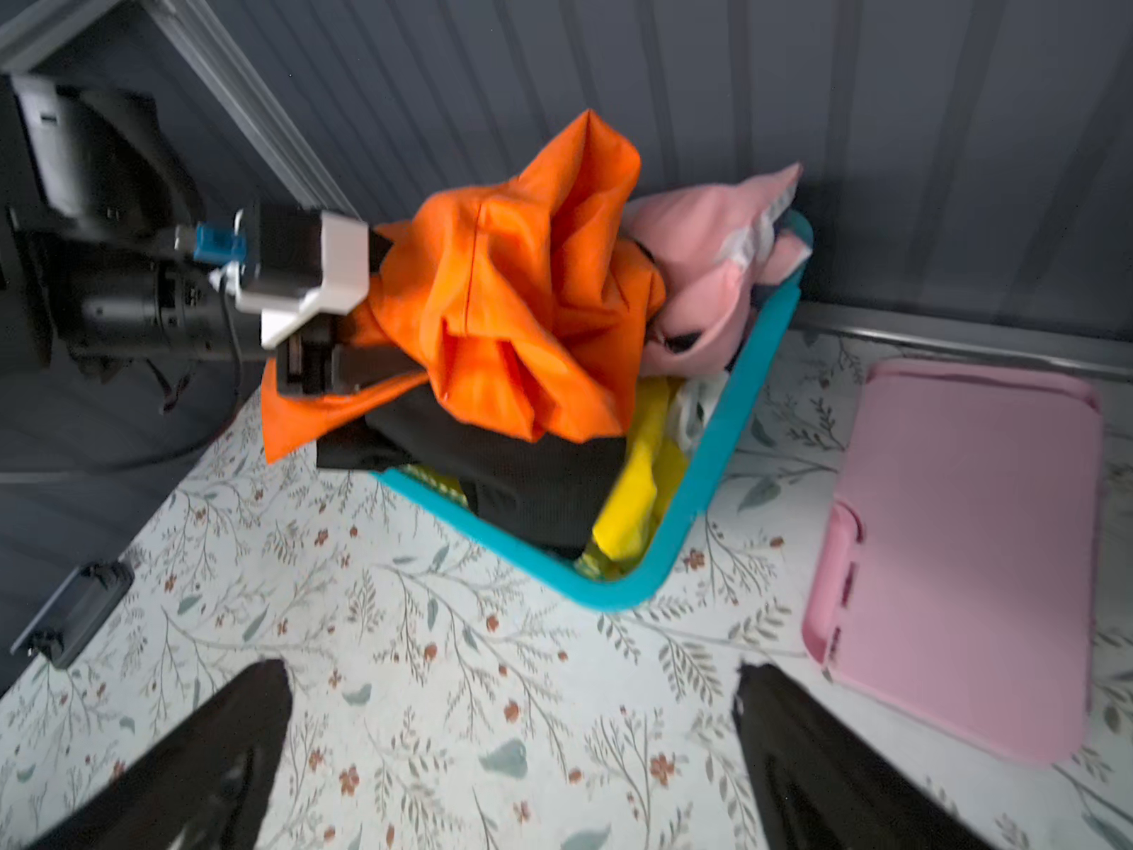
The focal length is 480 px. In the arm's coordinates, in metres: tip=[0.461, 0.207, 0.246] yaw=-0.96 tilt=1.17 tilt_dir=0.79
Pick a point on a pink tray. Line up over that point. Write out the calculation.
Pink tray: at (974, 530)
Where the gripper would land: (683, 777)
Error right in the picture ≈ 0.172 m
Error up in the picture ≈ 0.093 m
Picture right, in the arm's axes = (cos(yaw), sin(yaw)) = (cos(-0.96), sin(-0.96)) = (0.574, -0.819)
Picture up, in the arm's axes = (-sin(yaw), cos(yaw)) = (0.819, 0.574)
Move = error right × picture right + error up × picture up = 0.172 × (0.574, -0.819) + 0.093 × (0.819, 0.574) = (0.175, -0.087) m
Target = tip + move = (0.461, 0.207) + (0.175, -0.087) = (0.636, 0.120) m
Length of the move = √(0.175² + (-0.087)²) = 0.195 m
Lined up to begin with (within 0.02 m)? 0.195 ≥ 0.02, so no
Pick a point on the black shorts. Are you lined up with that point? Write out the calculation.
Black shorts: at (520, 455)
Where the gripper would land: (683, 777)
Error right in the picture ≈ -0.036 m
Error up in the picture ≈ 0.116 m
Picture right, in the arm's axes = (cos(yaw), sin(yaw)) = (cos(-0.96), sin(-0.96)) = (0.574, -0.819)
Picture up, in the arm's axes = (-sin(yaw), cos(yaw)) = (0.819, 0.574)
Move = error right × picture right + error up × picture up = -0.036 × (0.574, -0.819) + 0.116 × (0.819, 0.574) = (0.074, 0.096) m
Target = tip + move = (0.461, 0.207) + (0.074, 0.096) = (0.535, 0.303) m
Length of the move = √(0.074² + 0.096²) = 0.121 m
Lined up (within 0.02 m)? 0.121 ≥ 0.02, so no
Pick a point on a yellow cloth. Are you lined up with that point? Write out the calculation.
Yellow cloth: at (636, 472)
Where the gripper would land: (683, 777)
Error right in the picture ≈ 0.016 m, ignoring height (the point only appears left of the landing spot because of the viewpoint)
Error up in the picture ≈ 0.115 m
Picture right, in the arm's axes = (cos(yaw), sin(yaw)) = (cos(-0.96), sin(-0.96)) = (0.574, -0.819)
Picture up, in the arm's axes = (-sin(yaw), cos(yaw)) = (0.819, 0.574)
Move = error right × picture right + error up × picture up = 0.016 × (0.574, -0.819) + 0.115 × (0.819, 0.574) = (0.103, 0.053) m
Target = tip + move = (0.461, 0.207) + (0.103, 0.053) = (0.564, 0.260) m
Length of the move = √(0.103² + 0.053²) = 0.116 m
Lined up (within 0.02 m)? 0.116 ≥ 0.02, so no
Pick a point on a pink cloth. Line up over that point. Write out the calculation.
Pink cloth: at (704, 243)
Where the gripper would land: (683, 777)
Error right in the picture ≈ 0.074 m
Error up in the picture ≈ 0.201 m
Picture right, in the arm's axes = (cos(yaw), sin(yaw)) = (cos(-0.96), sin(-0.96)) = (0.574, -0.819)
Picture up, in the arm's axes = (-sin(yaw), cos(yaw)) = (0.819, 0.574)
Move = error right × picture right + error up × picture up = 0.074 × (0.574, -0.819) + 0.201 × (0.819, 0.574) = (0.207, 0.055) m
Target = tip + move = (0.461, 0.207) + (0.207, 0.055) = (0.668, 0.262) m
Length of the move = √(0.207² + 0.055²) = 0.214 m
Lined up to begin with (within 0.02 m)? 0.214 ≥ 0.02, so no
